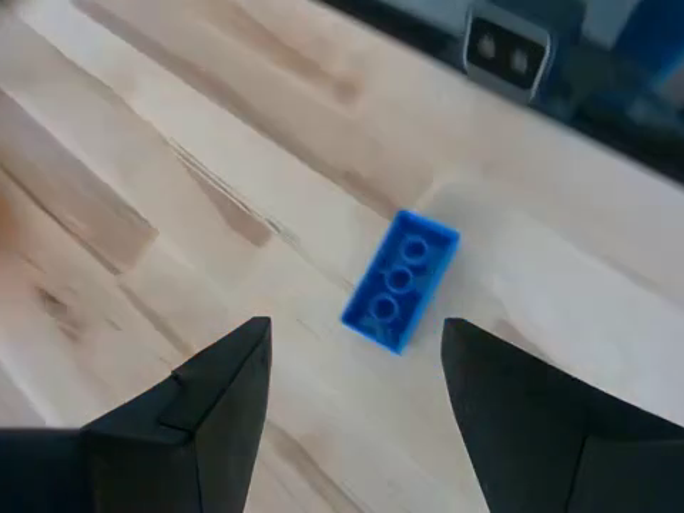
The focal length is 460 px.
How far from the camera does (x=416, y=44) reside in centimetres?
28.8

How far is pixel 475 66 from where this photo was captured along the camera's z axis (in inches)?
10.05

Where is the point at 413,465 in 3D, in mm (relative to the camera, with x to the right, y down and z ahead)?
(35, 102, 226)

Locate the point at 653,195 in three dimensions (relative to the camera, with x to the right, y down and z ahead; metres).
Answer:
(0.155, -0.030, 0.235)

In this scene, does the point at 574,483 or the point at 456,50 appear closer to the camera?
the point at 574,483

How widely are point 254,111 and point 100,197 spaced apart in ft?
0.397

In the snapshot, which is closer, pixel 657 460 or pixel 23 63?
pixel 657 460

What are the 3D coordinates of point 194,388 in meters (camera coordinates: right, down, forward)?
(-0.022, 0.020, 0.069)

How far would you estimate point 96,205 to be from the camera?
1.007ft

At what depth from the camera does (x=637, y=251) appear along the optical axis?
0.230m

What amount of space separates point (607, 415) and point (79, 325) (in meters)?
0.301

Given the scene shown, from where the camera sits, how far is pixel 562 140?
9.94 inches

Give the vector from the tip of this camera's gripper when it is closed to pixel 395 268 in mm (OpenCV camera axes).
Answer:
(20, -14, 117)

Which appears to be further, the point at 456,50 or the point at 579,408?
the point at 456,50

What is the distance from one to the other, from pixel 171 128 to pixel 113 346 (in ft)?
0.489

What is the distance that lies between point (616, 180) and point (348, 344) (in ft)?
0.531

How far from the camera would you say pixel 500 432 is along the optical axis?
0.263ft

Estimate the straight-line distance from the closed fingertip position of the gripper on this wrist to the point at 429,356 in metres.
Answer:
0.137

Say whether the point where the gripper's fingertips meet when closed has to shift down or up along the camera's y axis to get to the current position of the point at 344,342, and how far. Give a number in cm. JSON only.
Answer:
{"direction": "down", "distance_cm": 2.6}

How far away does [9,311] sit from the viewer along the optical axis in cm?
29.9

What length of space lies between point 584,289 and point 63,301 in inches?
12.13

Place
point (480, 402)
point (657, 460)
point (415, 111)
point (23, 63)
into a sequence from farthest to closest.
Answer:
point (23, 63)
point (415, 111)
point (480, 402)
point (657, 460)

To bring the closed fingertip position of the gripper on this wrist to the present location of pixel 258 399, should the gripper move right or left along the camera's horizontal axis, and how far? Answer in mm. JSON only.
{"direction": "left", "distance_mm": 22}

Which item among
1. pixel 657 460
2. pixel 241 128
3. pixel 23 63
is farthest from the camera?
pixel 23 63

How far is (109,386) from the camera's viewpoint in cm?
26.9

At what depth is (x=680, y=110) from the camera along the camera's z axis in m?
0.243

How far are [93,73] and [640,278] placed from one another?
38.2 cm
